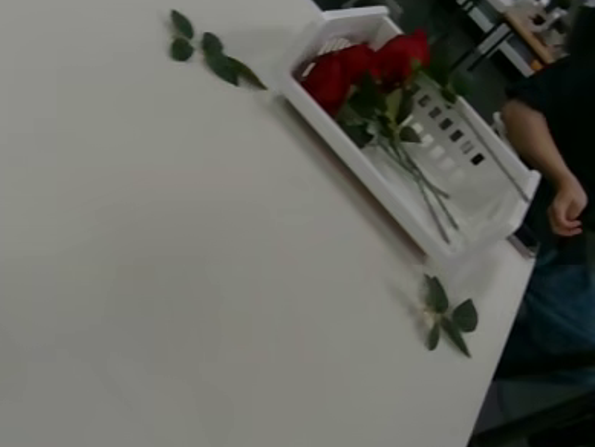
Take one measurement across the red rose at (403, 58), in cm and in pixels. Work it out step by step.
Physical size ≈ 6.2 cm
Edge pixels: (395, 37), (411, 77)
Size in pixels = √((411 - 395)² + (77 - 37)²) = 43 px
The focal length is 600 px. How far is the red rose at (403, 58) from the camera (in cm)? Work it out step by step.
Depth = focal length × physical size / size in pixels = 600 × 6.2 / 43 = 86.5 cm
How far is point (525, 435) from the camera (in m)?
1.226
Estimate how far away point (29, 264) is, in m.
0.447
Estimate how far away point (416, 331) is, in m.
0.699
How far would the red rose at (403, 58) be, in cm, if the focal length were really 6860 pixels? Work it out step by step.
Depth = focal length × physical size / size in pixels = 6860 × 6.2 / 43 = 989.1 cm
